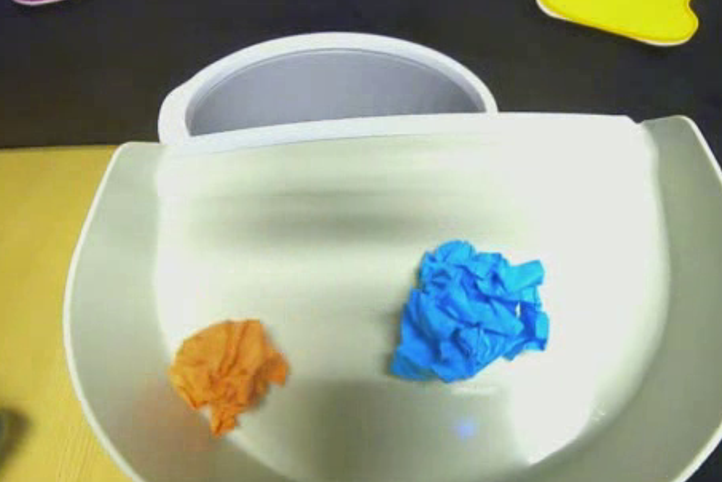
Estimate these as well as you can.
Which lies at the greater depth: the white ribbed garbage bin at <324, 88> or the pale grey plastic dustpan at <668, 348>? The white ribbed garbage bin, I'd say.
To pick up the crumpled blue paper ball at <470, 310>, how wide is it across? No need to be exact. Around 49 mm, I'd say.
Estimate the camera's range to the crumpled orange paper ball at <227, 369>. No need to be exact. It's 165 mm away.
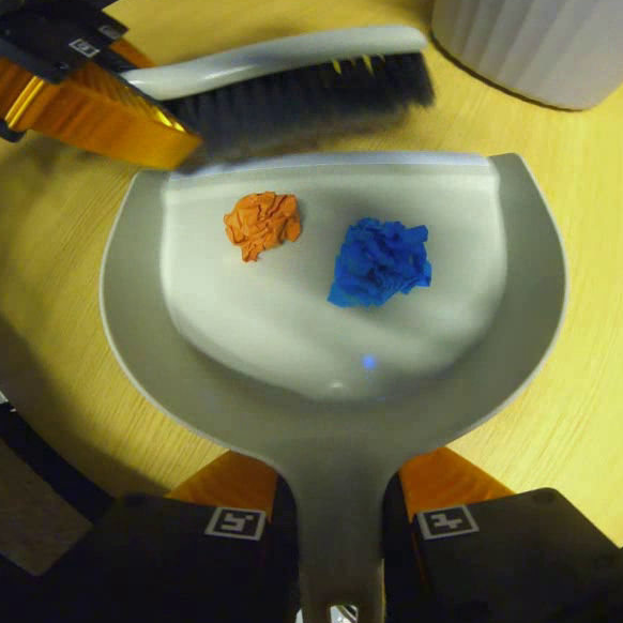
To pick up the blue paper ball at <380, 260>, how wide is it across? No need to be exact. Around 48 mm, I'd say.
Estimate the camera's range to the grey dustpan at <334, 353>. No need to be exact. It's 163 mm away.
